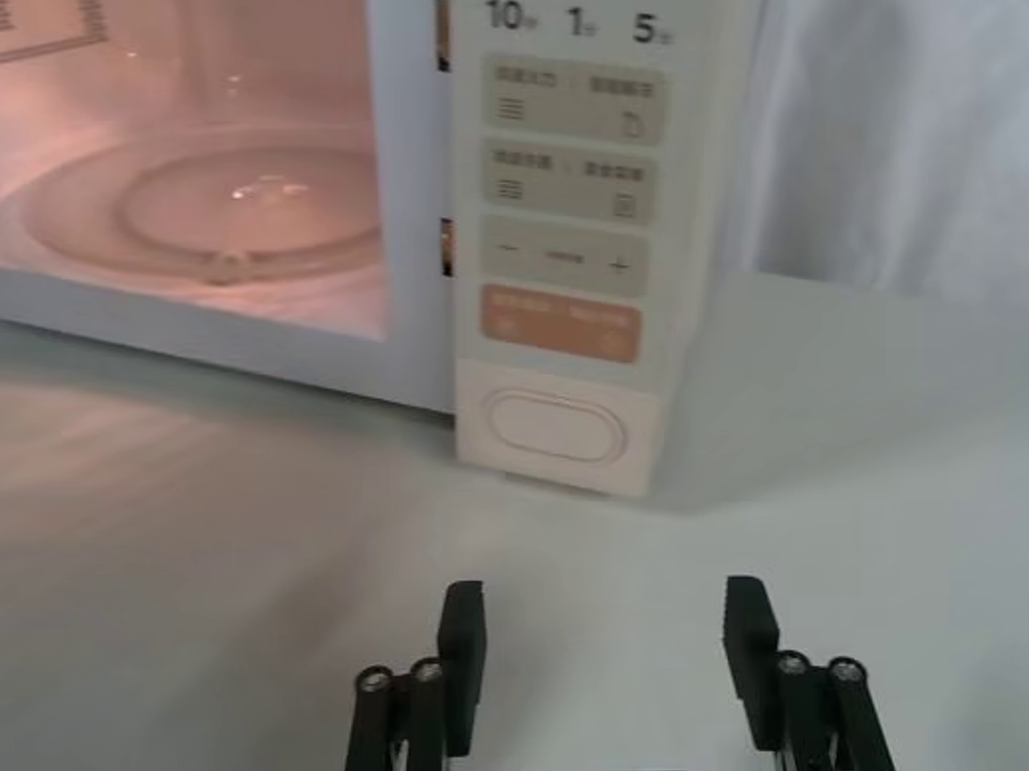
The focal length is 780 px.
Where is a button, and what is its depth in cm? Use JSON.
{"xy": [554, 429], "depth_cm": 30.9}
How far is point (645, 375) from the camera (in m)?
0.287
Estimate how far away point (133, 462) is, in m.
0.335
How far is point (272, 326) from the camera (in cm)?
35.6
